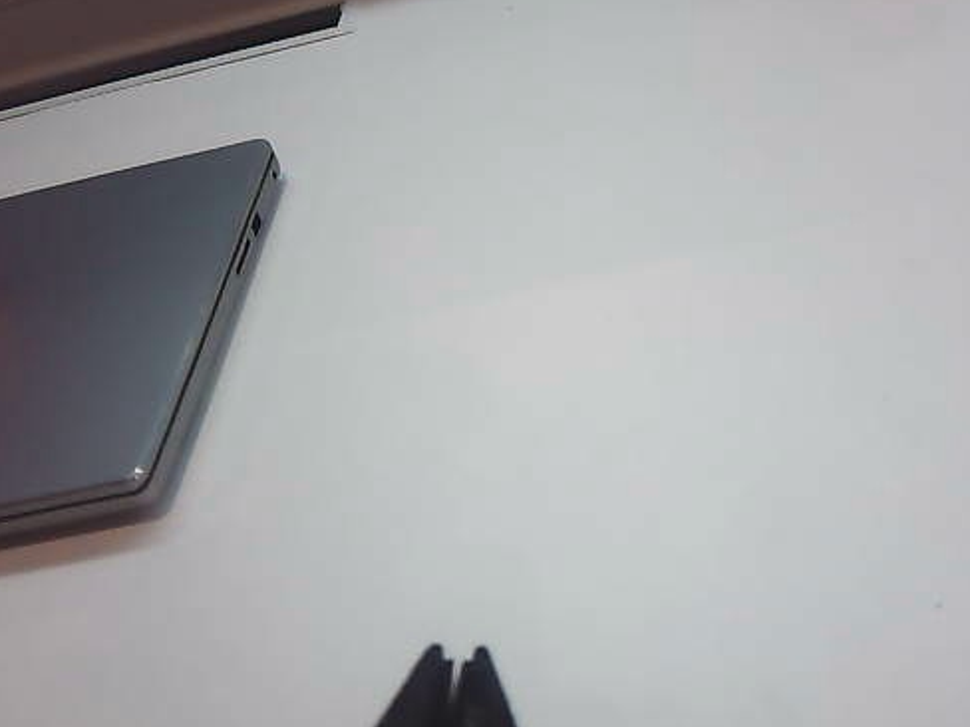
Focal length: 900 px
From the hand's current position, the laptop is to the left.
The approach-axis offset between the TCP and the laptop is 24 centimeters.
